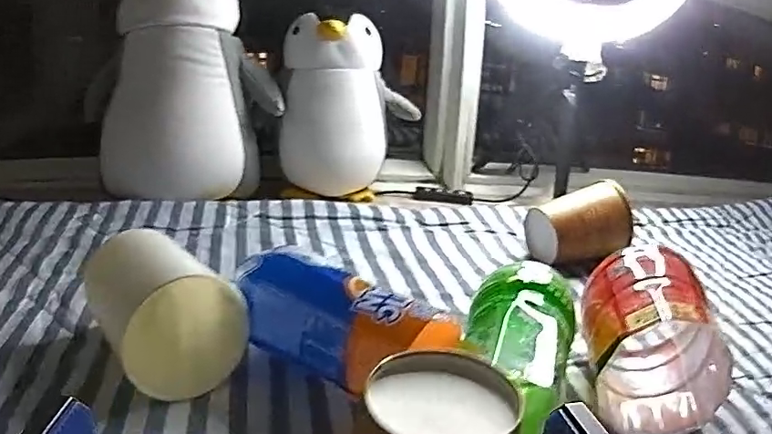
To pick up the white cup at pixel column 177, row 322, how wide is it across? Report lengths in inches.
2.7 in
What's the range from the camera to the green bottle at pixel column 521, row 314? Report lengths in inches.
10.7 in
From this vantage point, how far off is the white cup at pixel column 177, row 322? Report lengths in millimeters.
272 mm
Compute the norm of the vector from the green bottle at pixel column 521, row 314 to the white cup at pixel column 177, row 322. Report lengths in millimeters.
173 mm
